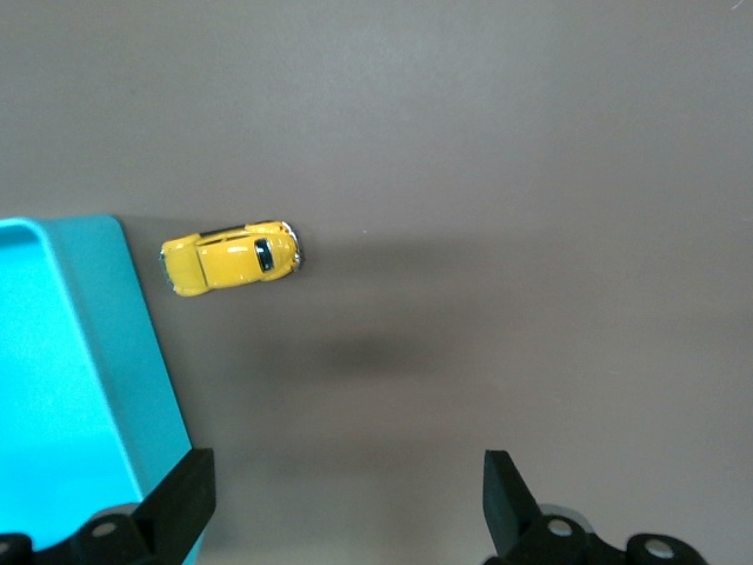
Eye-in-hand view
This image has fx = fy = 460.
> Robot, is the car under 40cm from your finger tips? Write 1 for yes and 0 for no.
1
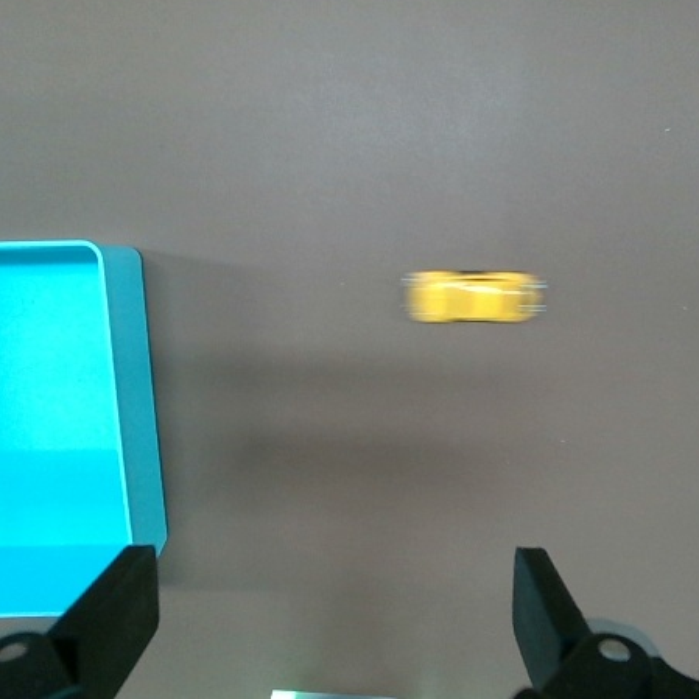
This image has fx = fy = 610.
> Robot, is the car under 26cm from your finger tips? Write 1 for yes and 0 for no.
0
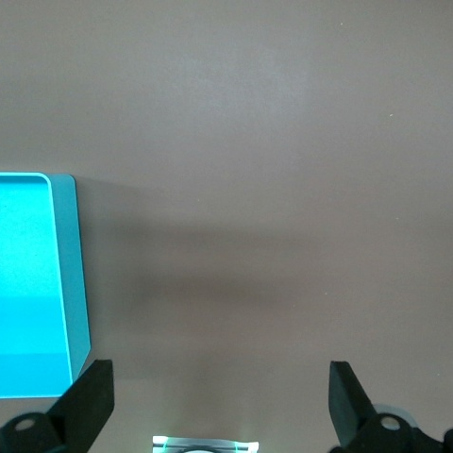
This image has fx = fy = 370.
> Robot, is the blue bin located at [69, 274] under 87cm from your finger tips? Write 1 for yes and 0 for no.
1
